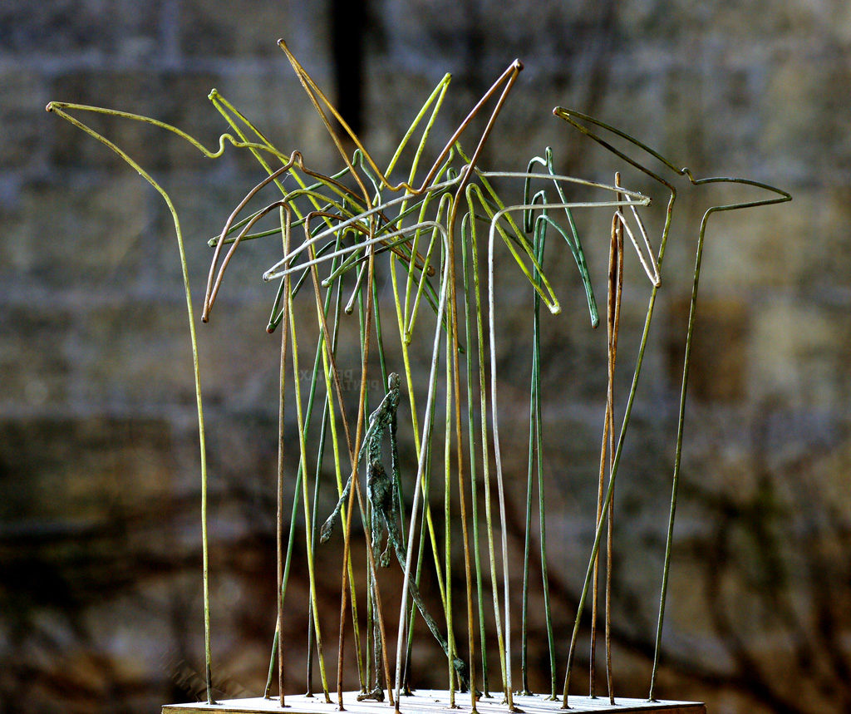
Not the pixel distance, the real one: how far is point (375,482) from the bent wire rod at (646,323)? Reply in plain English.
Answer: The 3D distance between point (375,482) and the bent wire rod at (646,323) comes to 17 centimeters.
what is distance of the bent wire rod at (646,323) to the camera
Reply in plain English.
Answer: The bent wire rod at (646,323) appears at a camera distance of 73 centimeters.
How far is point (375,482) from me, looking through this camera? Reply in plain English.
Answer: The distance from the camera to point (375,482) is 75 centimeters.
